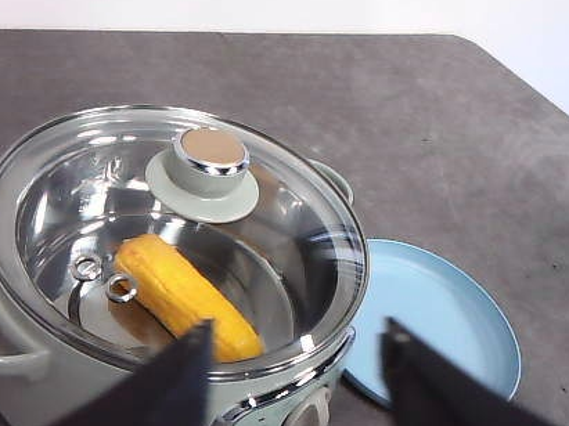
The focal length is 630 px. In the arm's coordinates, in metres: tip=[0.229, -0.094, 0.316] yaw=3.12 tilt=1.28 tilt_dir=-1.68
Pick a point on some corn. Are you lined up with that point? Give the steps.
Corn: at (179, 295)
Where the gripper would land if lowered vertically: below the picture
Offset right in the picture ≈ -0.023 m
Offset up in the picture ≈ 0.216 m
Picture right, in the arm's axes = (cos(yaw), sin(yaw)) = (cos(3.12), sin(3.12)) = (-1.000, 0.022)
Picture up, in the arm's axes = (-sin(yaw), cos(yaw)) = (-0.022, -1.000)
Move = offset right × picture right + offset up × picture up = -0.023 × (-1.000, 0.022) + 0.216 × (-0.022, -1.000) = (0.018, -0.217) m
Goal = tip + move = (0.229, -0.094) + (0.018, -0.217) = (0.247, -0.311) m
Distance to move = √(0.018² + (-0.217)²) = 0.218 m
Lined up (within 0.02 m)? 0.218 ≥ 0.02, so no
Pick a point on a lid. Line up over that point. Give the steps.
Lid: at (242, 205)
Where the gripper would land if lowered vertically: below the picture
Offset right in the picture ≈ 0.002 m
Offset up in the picture ≈ 0.221 m
Picture right, in the arm's axes = (cos(yaw), sin(yaw)) = (cos(3.12), sin(3.12)) = (-1.000, 0.022)
Picture up, in the arm's axes = (-sin(yaw), cos(yaw)) = (-0.022, -1.000)
Move = offset right × picture right + offset up × picture up = 0.002 × (-1.000, 0.022) + 0.221 × (-0.022, -1.000) = (-0.007, -0.221) m
Goal = tip + move = (0.229, -0.094) + (-0.007, -0.221) = (0.222, -0.315) m
Distance to move = √((-0.007)² + (-0.221)²) = 0.221 m
Lined up before the move (within 0.02 m)? 0.221 ≥ 0.02, so no
